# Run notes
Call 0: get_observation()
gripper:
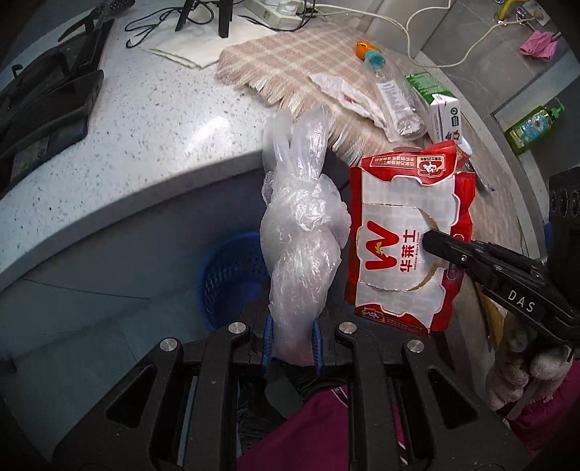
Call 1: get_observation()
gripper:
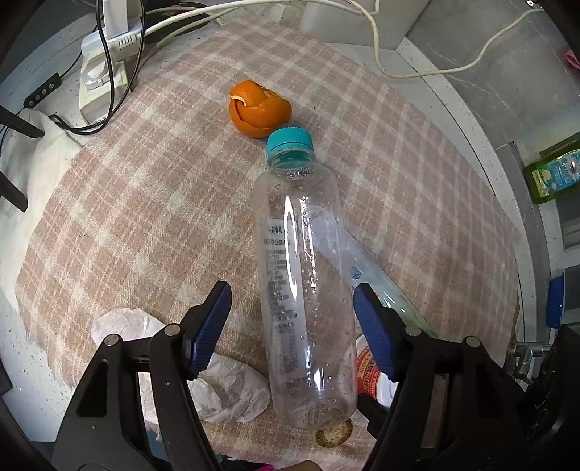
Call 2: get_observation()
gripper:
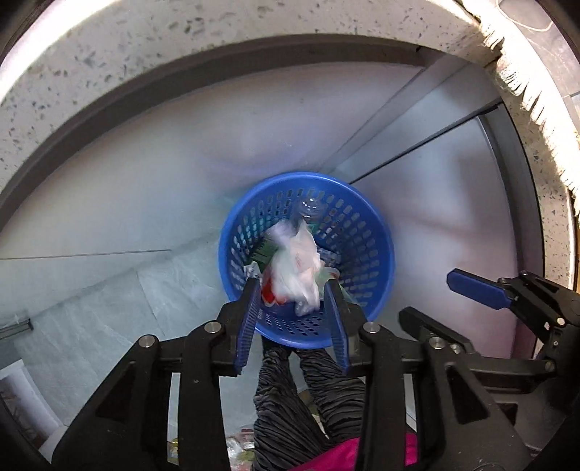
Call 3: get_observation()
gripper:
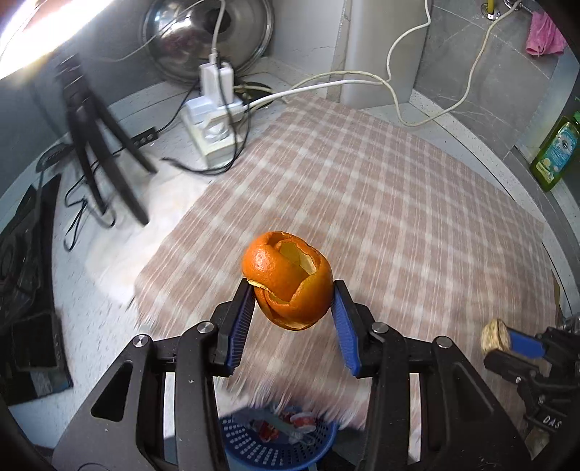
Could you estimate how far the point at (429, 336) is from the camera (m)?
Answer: 0.172
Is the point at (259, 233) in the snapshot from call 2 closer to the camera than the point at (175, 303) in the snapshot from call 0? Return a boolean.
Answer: true
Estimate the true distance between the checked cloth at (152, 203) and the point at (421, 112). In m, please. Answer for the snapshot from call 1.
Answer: 0.340
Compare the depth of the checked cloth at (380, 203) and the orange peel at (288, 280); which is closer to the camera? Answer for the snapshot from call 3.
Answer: orange peel
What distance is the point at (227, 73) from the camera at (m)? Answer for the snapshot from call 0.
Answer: 0.179
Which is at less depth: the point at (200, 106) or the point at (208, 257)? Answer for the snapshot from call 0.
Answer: point at (200, 106)
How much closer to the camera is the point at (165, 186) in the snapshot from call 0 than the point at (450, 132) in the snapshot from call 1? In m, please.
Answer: 0.153
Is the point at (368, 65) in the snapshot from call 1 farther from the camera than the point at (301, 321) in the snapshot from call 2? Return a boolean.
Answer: false
